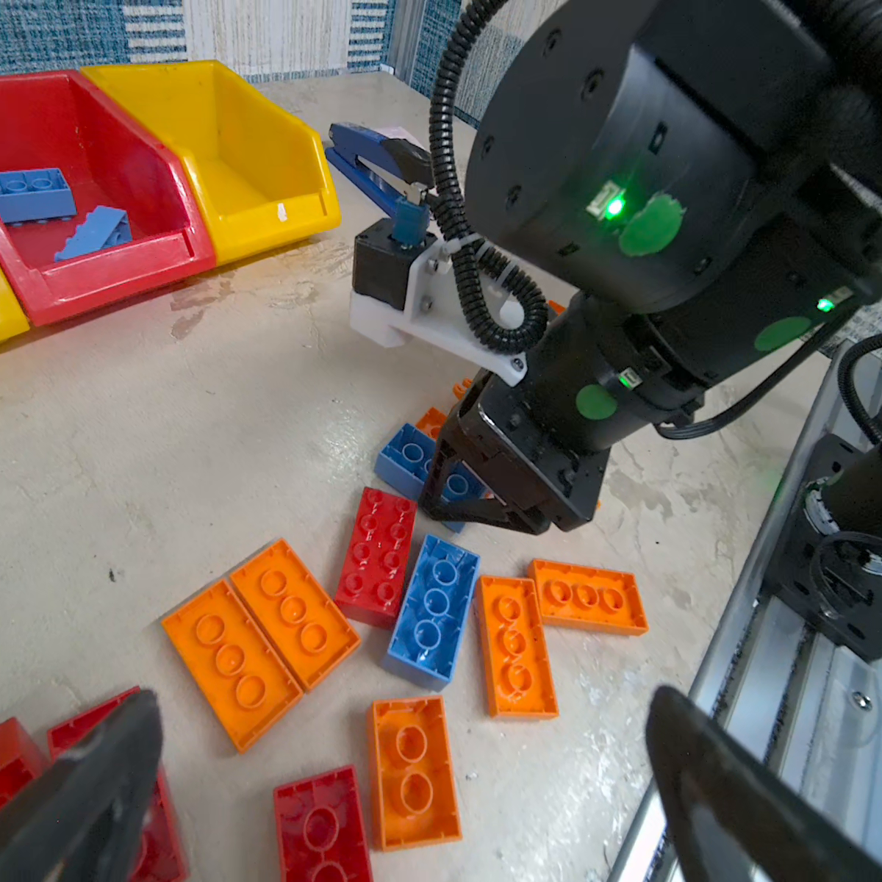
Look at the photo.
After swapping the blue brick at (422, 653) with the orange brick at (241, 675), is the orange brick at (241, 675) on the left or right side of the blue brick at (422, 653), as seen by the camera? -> right
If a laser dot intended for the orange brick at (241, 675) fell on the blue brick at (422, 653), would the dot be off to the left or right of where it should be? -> right
